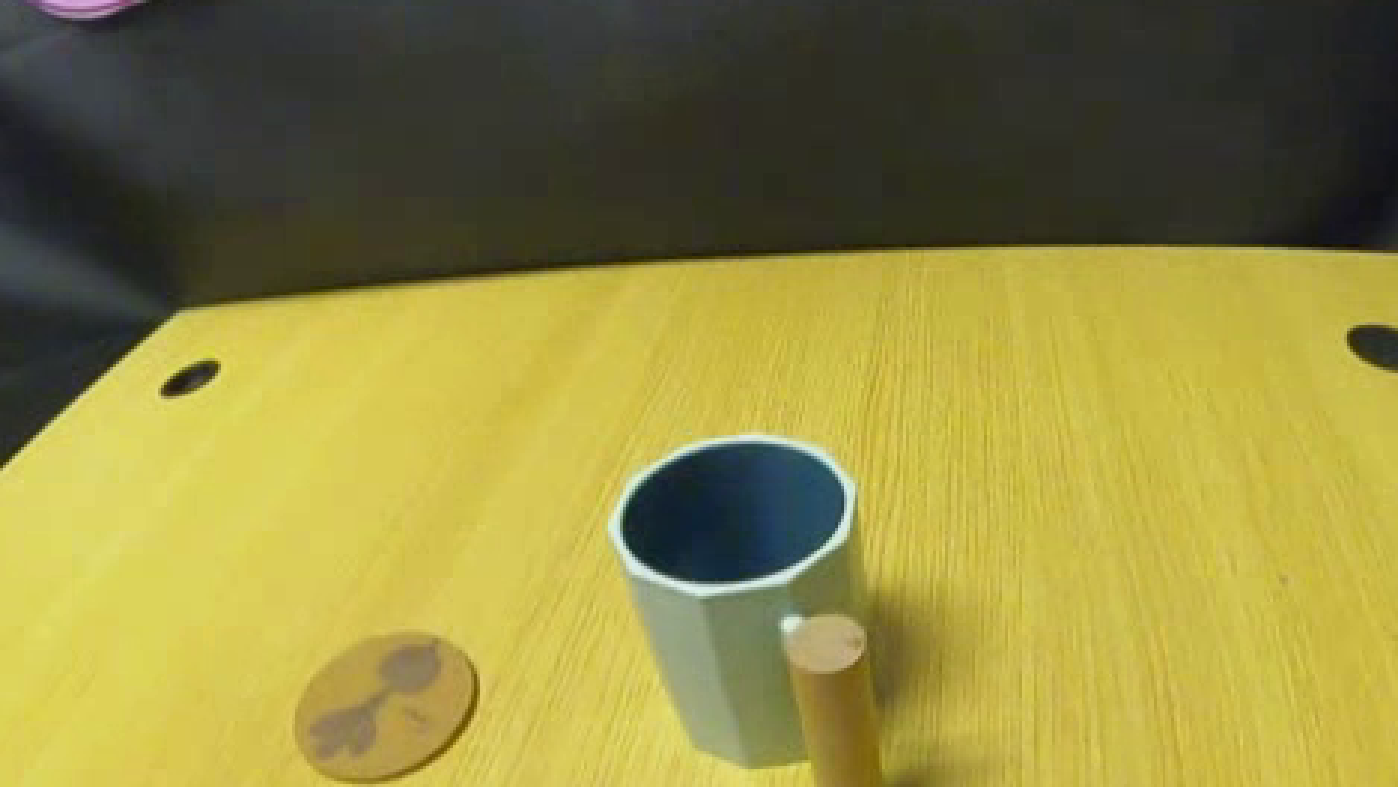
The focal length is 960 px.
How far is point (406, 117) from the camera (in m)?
0.629
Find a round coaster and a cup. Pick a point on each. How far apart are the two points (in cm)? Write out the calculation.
Round coaster: pixel (388, 702), depth ≈ 37.2 cm
Cup: pixel (731, 523), depth ≈ 34.4 cm
Gap across the image ≈ 16.8 cm
Depth gap = 37.2 − 34.4 = 2.8 cm
Straight-line distance = √(gap across the image² + depth gap²) = √(16.8² + 2.8²) = 17.0 cm
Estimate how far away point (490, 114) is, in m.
0.623
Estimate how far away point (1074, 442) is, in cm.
45.1
